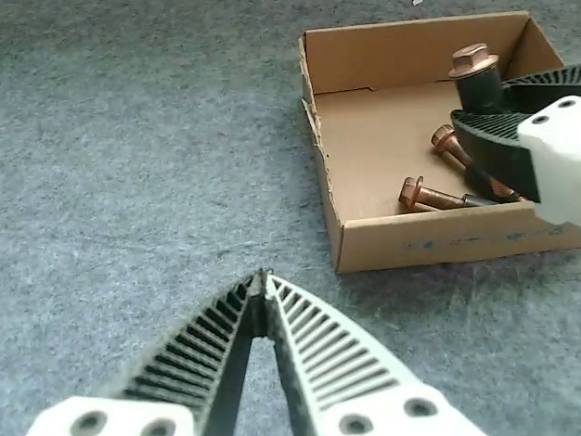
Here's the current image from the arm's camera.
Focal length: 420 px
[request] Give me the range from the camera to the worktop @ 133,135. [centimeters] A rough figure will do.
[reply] Estimated at 30 cm.
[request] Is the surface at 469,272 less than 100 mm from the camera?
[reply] Nope.
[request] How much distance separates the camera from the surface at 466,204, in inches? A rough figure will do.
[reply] The depth is 9 in.
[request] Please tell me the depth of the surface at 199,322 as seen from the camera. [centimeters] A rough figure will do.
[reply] Estimated at 11 cm.
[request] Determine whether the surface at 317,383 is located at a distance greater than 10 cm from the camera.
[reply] Nope.
